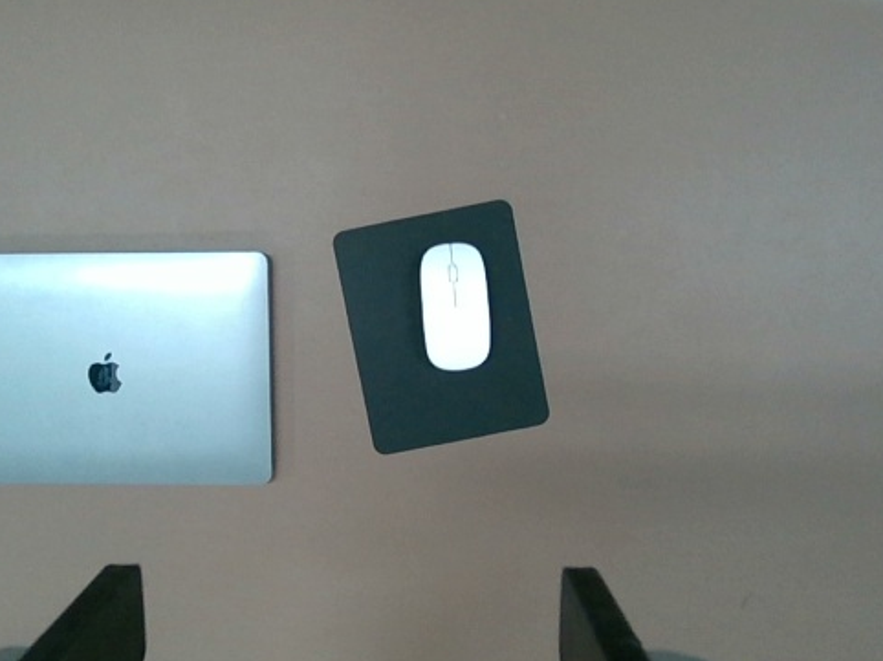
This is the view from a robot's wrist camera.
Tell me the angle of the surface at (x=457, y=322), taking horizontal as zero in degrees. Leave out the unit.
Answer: 2
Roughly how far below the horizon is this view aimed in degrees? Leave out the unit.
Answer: 85
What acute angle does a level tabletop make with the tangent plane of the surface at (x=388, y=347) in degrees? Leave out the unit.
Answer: 0
